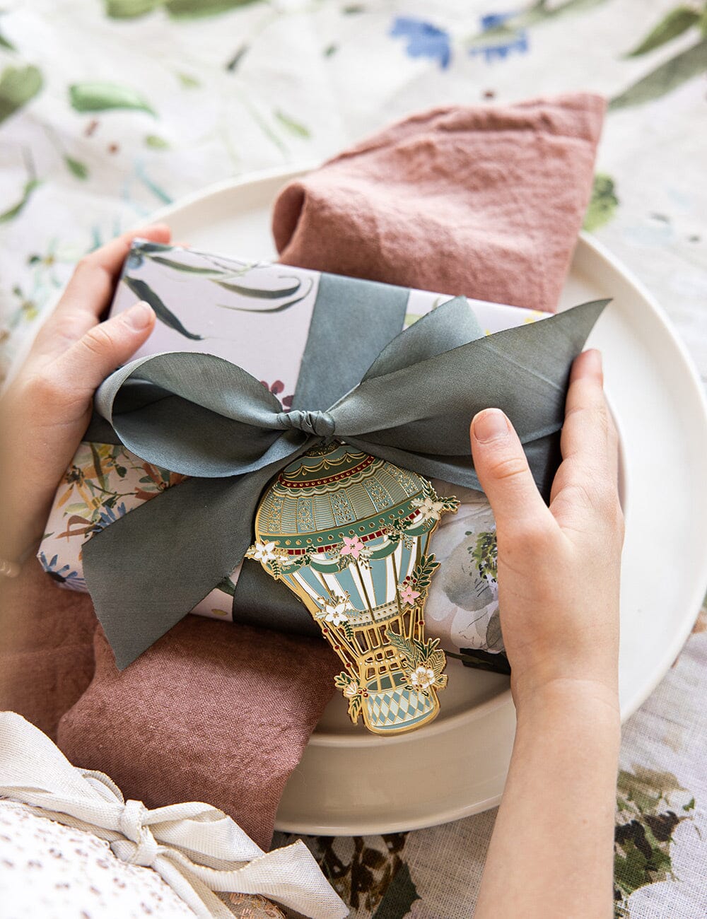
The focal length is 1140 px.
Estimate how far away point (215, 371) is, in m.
0.393
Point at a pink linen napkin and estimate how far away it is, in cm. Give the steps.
Location: (454, 201)
Edges: (275, 236), (592, 173)
Span in the image = sqrt((592 - 275)^2 + (236 - 173)^2) = 323 px
True span ≈ 13.3 cm
Distance from the camera = focal length * true span / span in the image = 1140 * 13.3 / 323 = 46.9 cm
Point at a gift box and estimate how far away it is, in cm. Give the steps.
Location: (274, 357)
Edges: (112, 309), (495, 570)
Span in the image = sqrt((495 - 112)^2 + (570 - 309)^2) = 463 px
True span ≈ 17.1 cm
Distance from the camera = focal length * true span / span in the image = 1140 * 17.1 / 463 = 42.1 cm
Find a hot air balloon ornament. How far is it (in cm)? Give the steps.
Location: (361, 575)
Edges: (320, 446), (411, 729)
Span in the image = sqrt((411 - 320)^2 + (729 - 446)^2) = 297 px
True span ≈ 10.2 cm
Distance from the camera = focal length * true span / span in the image = 1140 * 10.2 / 297 = 39.2 cm
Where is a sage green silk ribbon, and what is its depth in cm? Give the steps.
Location: (266, 440)
Edges: (83, 547), (605, 304)
Span in the image = sqrt((605 - 83)^2 + (547 - 304)^2) = 576 px
True span ≈ 20.1 cm
Distance from the camera = focal length * true span / span in the image = 1140 * 20.1 / 576 = 39.8 cm
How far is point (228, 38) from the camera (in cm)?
62.4
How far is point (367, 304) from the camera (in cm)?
42.9
